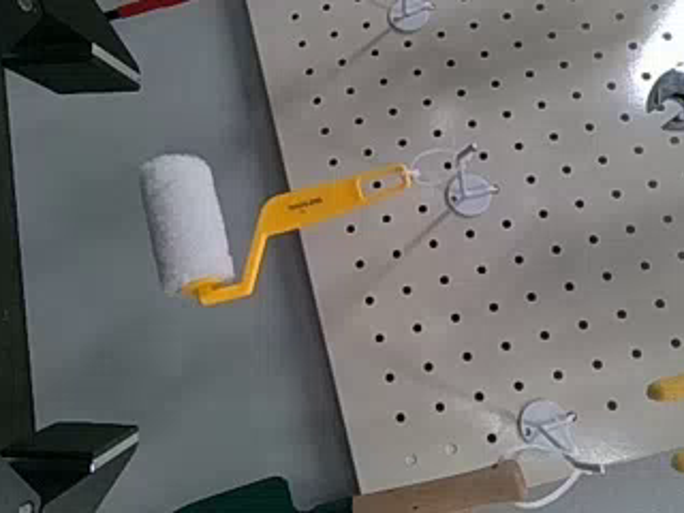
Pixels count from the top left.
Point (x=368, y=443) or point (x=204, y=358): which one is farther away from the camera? point (x=204, y=358)
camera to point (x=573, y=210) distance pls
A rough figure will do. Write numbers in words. thirty-four centimetres
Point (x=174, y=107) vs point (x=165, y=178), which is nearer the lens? point (x=165, y=178)
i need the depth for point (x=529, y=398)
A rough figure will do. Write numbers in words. thirty-two centimetres
